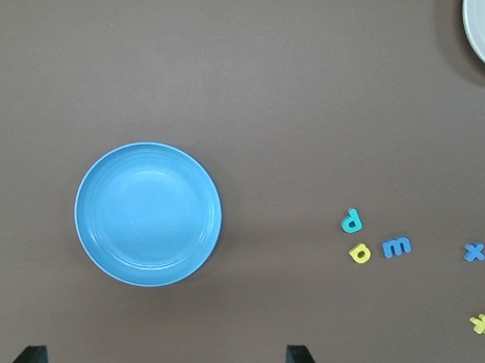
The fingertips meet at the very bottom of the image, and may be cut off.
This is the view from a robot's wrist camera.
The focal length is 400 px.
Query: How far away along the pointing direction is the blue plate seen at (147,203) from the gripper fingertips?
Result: 39.8cm
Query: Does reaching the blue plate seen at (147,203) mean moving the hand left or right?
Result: left
